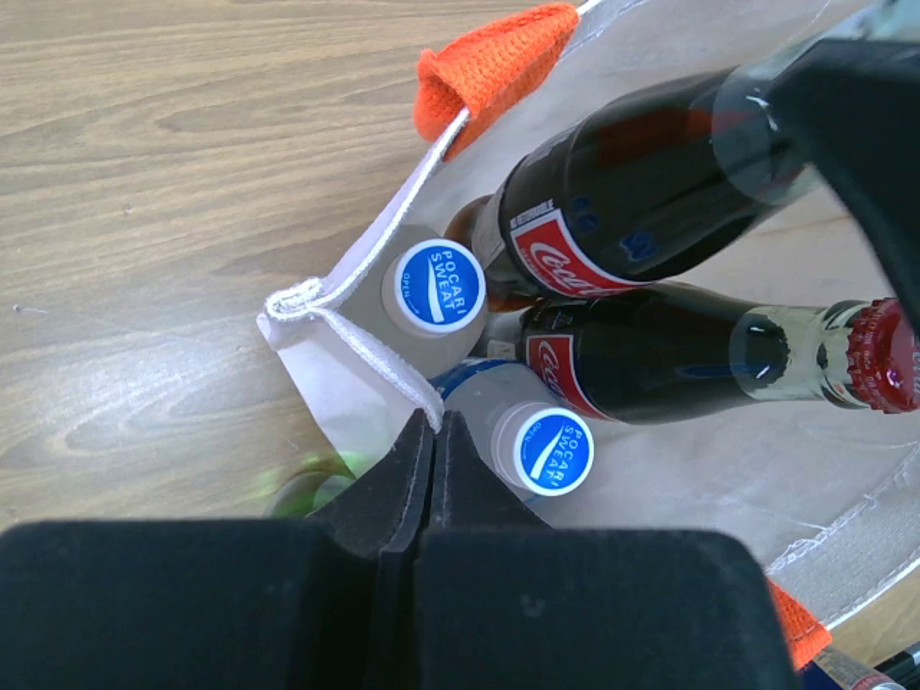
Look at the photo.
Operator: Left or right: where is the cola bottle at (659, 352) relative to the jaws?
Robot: From the hand's current position, the cola bottle at (659, 352) is to the right.
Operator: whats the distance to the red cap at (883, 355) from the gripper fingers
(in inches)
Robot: The Euclidean distance from the gripper fingertips to the red cap at (883, 355) is 4.2 inches.
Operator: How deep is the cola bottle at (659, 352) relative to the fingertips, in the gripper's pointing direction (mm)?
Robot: Moving straight along its axis, the tool tip reaches the level of the cola bottle at (659, 352) after 44 millimeters.
